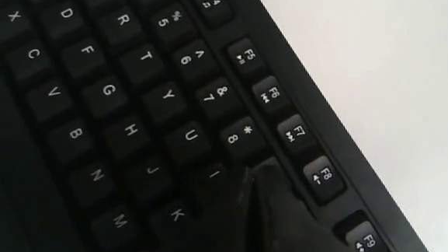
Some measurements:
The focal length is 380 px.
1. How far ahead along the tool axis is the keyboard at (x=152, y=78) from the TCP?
0.050 metres in the pointing direction.
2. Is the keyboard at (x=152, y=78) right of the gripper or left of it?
It's left for the keyboard at (x=152, y=78).
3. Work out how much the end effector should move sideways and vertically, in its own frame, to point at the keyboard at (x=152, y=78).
The gripper should go 0.040 metres to the left and 0.029 metres up.
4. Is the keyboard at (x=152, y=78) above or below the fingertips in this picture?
The keyboard at (x=152, y=78) appears above the fingertips in the picture.
